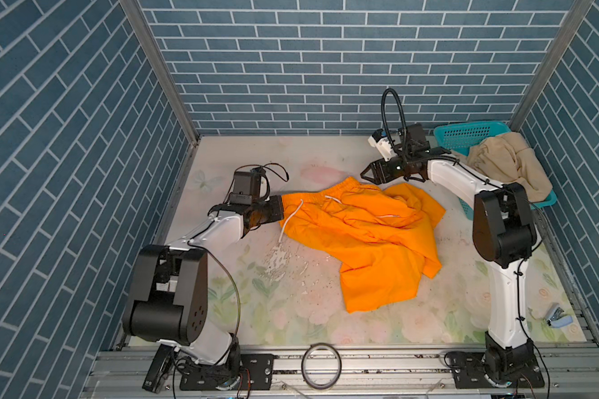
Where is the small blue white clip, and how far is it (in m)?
(558, 319), 0.810 m
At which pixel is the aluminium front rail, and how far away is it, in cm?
(361, 391), 73.4 cm
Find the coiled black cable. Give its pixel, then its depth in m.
(333, 381), 0.733 m
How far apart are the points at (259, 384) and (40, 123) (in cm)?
69.7
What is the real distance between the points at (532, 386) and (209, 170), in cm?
108.1
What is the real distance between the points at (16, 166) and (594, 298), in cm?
131.1
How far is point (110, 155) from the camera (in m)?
0.821
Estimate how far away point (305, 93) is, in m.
1.140
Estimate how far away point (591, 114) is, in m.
0.876
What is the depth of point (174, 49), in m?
1.016
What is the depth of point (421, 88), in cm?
112.2
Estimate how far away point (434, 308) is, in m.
0.847
